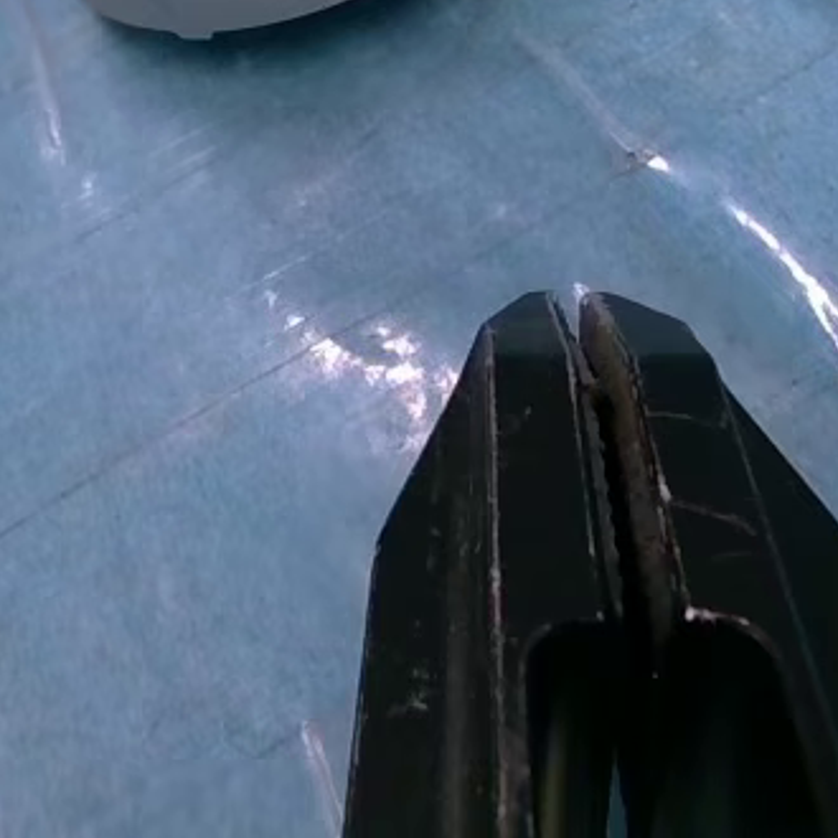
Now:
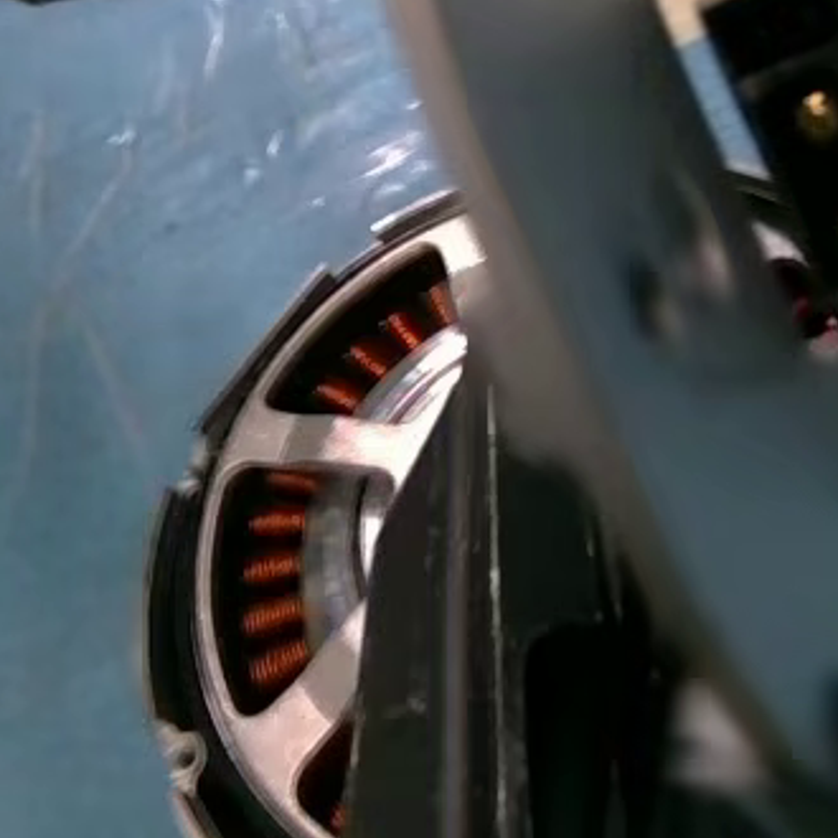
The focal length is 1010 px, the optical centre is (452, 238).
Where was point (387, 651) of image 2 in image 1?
on the gripper
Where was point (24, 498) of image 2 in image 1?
out of view
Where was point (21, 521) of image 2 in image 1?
out of view
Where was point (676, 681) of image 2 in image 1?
on the gripper
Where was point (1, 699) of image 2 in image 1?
out of view
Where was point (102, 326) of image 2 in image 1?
out of view
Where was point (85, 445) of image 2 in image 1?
out of view
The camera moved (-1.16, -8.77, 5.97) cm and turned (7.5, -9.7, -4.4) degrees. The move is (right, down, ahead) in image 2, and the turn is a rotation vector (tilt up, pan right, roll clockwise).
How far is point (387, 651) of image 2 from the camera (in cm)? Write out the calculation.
Same point in image 1: it moves with the camera, so can't triangulate
Depth by eye ≈ 6.2 cm
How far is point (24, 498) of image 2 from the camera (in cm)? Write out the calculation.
Same point in image 1: out of view, so can't triangulate
Depth by eye ≈ 17.5 cm
